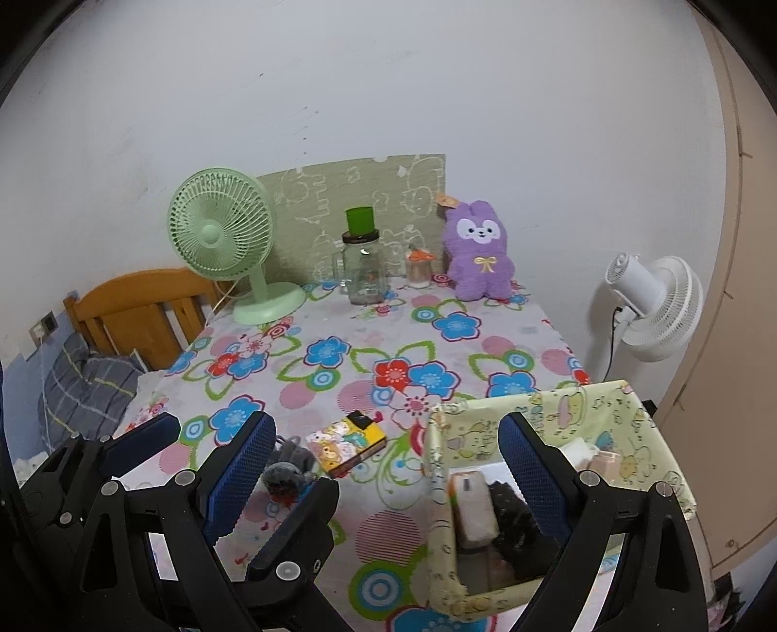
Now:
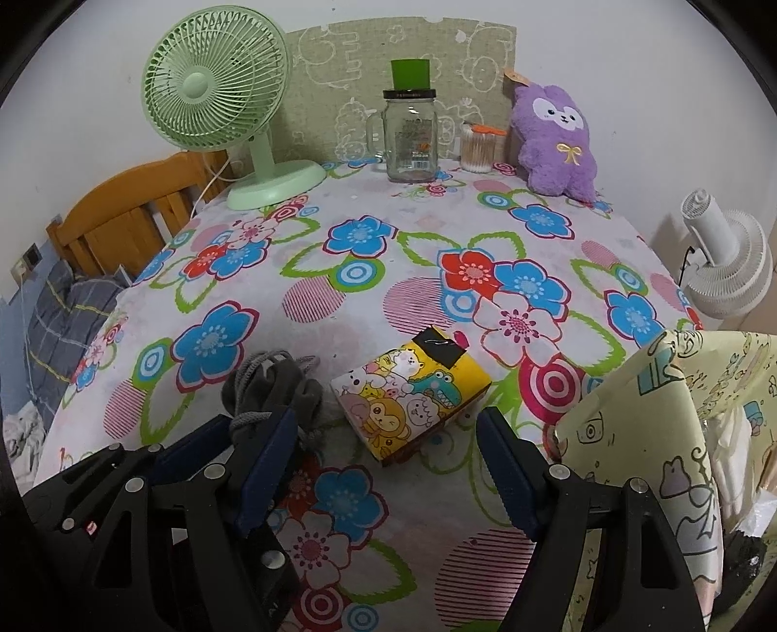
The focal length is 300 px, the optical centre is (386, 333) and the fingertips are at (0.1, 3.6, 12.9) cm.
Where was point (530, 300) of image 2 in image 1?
[428, 389]
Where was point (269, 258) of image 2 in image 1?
[268, 367]
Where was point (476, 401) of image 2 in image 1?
[380, 446]
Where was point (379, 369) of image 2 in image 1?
[328, 431]
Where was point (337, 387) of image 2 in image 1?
[308, 439]
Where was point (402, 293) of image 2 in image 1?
[349, 390]
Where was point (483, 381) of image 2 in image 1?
[380, 436]
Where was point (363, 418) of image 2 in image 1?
[319, 453]
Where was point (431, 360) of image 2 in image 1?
[355, 426]
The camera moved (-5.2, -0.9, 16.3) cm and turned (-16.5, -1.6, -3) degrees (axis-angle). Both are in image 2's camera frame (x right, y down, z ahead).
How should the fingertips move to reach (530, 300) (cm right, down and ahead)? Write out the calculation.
Match in image 1: (428, 389)
Lens distortion: too large to triangulate
Depth by eye: about 22.3 cm
Right of the camera: about 11.7 cm
Down from the camera: about -2.7 cm
Offset = (right, down, depth) - fingertips = (11.7, -2.7, 22.3) - (0.1, 3.6, 12.9) = (11.6, -6.3, 9.4) cm
Is that point where the fingertips would close? no
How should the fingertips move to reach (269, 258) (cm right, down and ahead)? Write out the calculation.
Match in image 1: (268, 367)
Lens distortion: too large to triangulate
Depth by eye: about 28.9 cm
Right of the camera: about -12.2 cm
Down from the camera: about -7.8 cm
Offset = (right, down, depth) - fingertips = (-12.2, -7.8, 28.9) - (0.1, 3.6, 12.9) = (-12.3, -11.4, 16.0) cm
Is that point where the fingertips would close? no
